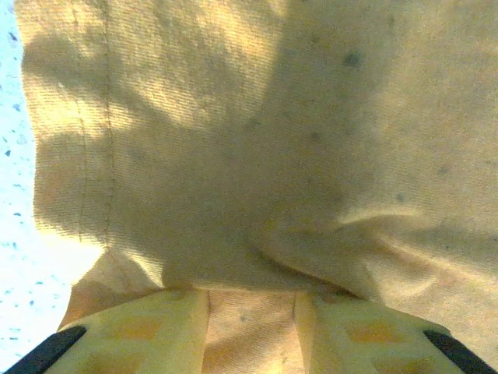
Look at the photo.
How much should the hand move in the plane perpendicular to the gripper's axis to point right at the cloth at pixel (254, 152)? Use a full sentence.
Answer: Move the gripper 0 millimetres to the right and 44 millimetres up.
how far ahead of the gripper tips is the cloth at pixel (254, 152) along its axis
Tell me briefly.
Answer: The cloth at pixel (254, 152): 8 millimetres.
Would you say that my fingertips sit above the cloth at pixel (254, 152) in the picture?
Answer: No.
